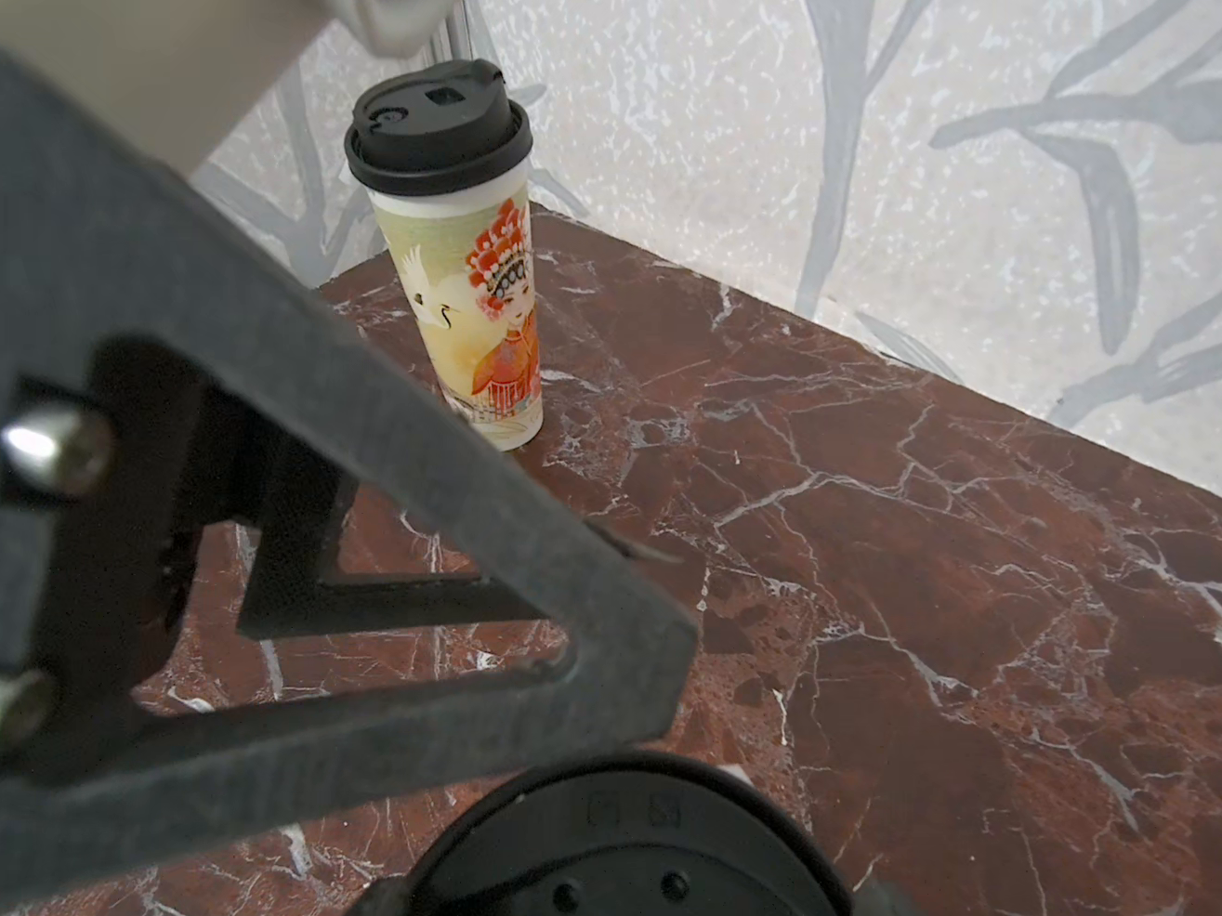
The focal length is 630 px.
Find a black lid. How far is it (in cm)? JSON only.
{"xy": [438, 133], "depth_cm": 28.2}
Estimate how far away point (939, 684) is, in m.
0.320
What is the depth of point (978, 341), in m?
0.454
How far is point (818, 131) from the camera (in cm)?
44.4
